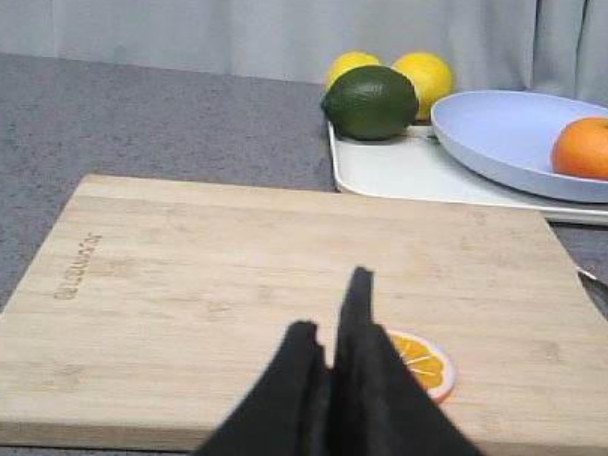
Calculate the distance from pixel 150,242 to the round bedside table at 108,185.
not in this picture
Report the point-to-point distance between the board at 313,308 and pixel 431,23.
0.501 m
Report the depth value at pixel 305,404.
0.096 m
